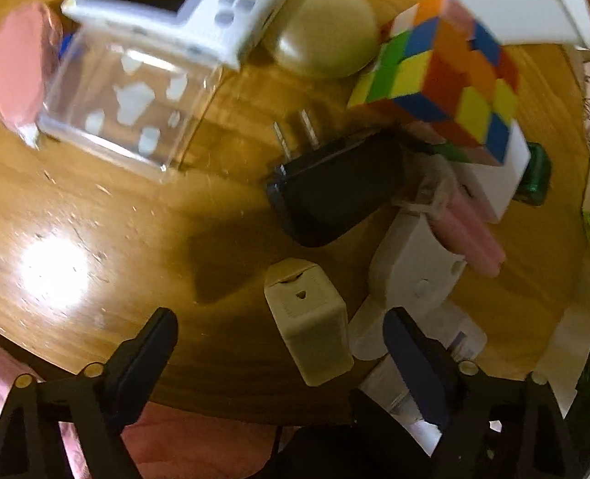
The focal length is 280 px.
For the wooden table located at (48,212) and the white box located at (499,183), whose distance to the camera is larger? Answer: white box
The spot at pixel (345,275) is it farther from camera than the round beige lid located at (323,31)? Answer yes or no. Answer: yes
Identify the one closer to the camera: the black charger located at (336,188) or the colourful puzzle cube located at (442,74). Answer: colourful puzzle cube
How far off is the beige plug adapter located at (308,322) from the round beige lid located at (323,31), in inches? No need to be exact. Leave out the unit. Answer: 5
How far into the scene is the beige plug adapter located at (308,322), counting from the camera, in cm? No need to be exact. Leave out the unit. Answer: 10
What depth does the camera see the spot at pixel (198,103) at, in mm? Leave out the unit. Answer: 109
